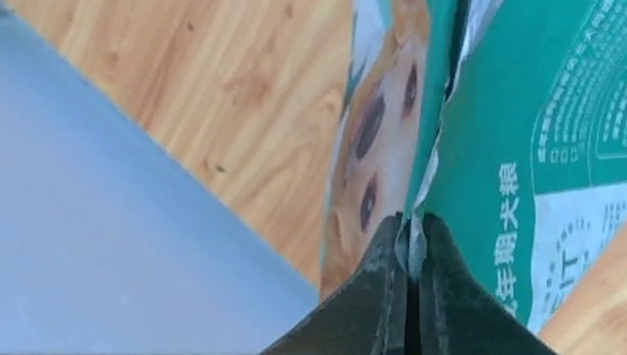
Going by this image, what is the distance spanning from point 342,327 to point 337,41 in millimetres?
429

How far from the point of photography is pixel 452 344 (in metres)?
0.08

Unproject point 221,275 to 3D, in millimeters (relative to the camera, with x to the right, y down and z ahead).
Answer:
(-74, 81, 593)

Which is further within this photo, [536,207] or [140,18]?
[140,18]

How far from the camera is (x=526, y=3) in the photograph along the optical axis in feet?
0.50

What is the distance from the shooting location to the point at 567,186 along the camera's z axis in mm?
188

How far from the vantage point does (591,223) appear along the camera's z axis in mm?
204

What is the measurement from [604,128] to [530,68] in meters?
0.05

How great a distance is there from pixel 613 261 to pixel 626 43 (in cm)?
30.4

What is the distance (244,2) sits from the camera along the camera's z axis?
529 millimetres

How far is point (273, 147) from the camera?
558 mm

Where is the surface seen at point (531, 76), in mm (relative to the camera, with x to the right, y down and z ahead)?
(54, -25, 162)

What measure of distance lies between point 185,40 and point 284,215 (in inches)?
6.41

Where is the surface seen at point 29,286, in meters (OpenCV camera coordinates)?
(-0.194, 0.075, 0.511)

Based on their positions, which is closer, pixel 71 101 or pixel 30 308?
pixel 30 308

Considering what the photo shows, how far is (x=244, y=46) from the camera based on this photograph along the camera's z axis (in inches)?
21.32

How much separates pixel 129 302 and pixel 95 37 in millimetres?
232

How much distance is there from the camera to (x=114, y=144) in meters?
0.64

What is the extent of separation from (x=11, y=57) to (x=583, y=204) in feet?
1.97

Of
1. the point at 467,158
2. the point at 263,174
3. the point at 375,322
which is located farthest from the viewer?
the point at 263,174

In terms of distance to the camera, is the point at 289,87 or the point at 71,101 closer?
the point at 289,87

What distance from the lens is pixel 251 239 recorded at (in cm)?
62.0

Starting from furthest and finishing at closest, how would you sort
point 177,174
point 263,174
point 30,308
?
point 177,174 > point 263,174 > point 30,308
